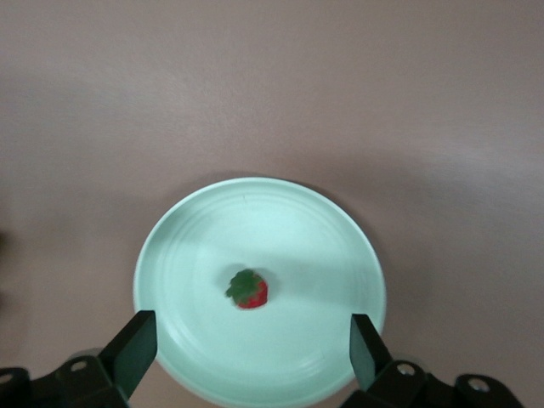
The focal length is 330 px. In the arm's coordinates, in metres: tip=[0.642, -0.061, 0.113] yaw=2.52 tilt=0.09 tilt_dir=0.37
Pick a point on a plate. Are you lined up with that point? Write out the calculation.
Plate: pixel (340, 246)
Where the gripper would land: (268, 260)
Gap right in the picture ≈ 0.057 m
Gap up in the picture ≈ 0.013 m
Picture right, in the arm's axes = (cos(yaw), sin(yaw)) = (cos(2.52), sin(2.52)) = (-0.813, 0.582)
Picture up, in the arm's axes = (-sin(yaw), cos(yaw)) = (-0.582, -0.813)
Move = gap right × picture right + gap up × picture up = 0.057 × (-0.813, 0.582) + 0.013 × (-0.582, -0.813) = (-0.054, 0.023) m
New position = tip + move = (0.642, -0.061) + (-0.054, 0.023) = (0.588, -0.038) m
Length of the move = √((-0.054)² + 0.023²) = 0.059 m
Lined up (within 0.02 m)? 0.059 ≥ 0.02, so no
